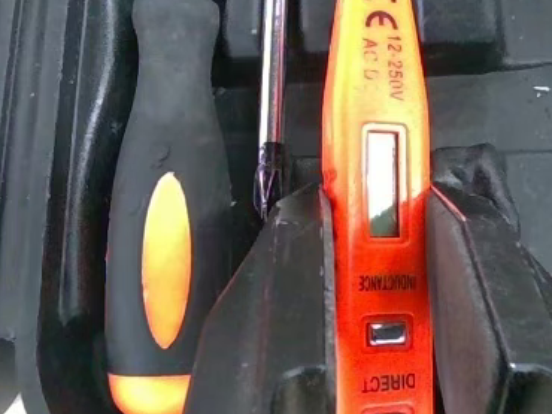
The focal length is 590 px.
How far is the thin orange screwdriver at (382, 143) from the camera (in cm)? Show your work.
True size ≈ 1.7 cm
Endpoints: (322, 145), (427, 142)
Size in pixels = √((427 - 322)² + (145 - 142)²) = 105 px
Depth = focal length · true size / size in pixels = 590 · 1.7 / 105 = 9.6 cm
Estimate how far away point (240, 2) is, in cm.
12.3
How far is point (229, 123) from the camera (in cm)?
12.6
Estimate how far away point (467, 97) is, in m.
0.124
